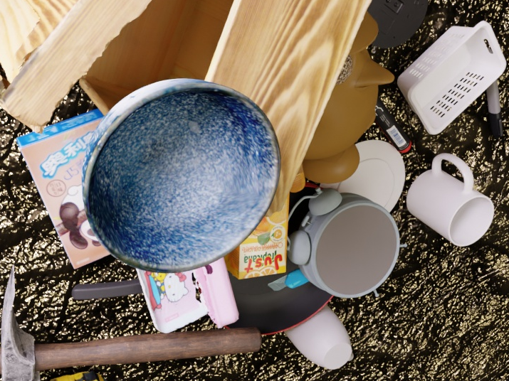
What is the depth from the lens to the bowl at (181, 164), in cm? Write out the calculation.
Edges: (83, 173), (280, 173)
True size across the line of sight ≈ 11.4 cm
Size in the image = 280 − 83 = 197 px
Focal length ≈ 650 px
Distance from the camera = focal length × true size / size in the image = 650 × 11.4 / 197 = 37.6 cm
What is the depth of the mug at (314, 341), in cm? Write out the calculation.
Edges: (308, 319), (339, 368)
True size across the line of sight ≈ 8.0 cm
Size in the image = √((339 − 308)² + (368 − 319)²) = 58 px
Distance from the camera = focal length × true size / size in the image = 650 × 8.0 / 58 = 89.7 cm
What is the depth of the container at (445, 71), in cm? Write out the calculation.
Edges: (403, 94), (505, 59)
True size across the line of sight ≈ 13.2 cm
Size in the image = √((505 − 403)² + (94 − 59)²) = 108 px
Distance from the camera = focal length × true size / size in the image = 650 × 13.2 / 108 = 79.4 cm
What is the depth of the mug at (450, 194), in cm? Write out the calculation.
Edges: (419, 175), (486, 231)
True size across the line of sight ≈ 11.7 cm
Size in the image = √((486 − 419)² + (231 − 175)²) = 87 px
Distance from the camera = focal length × true size / size in the image = 650 × 11.7 / 87 = 87.4 cm
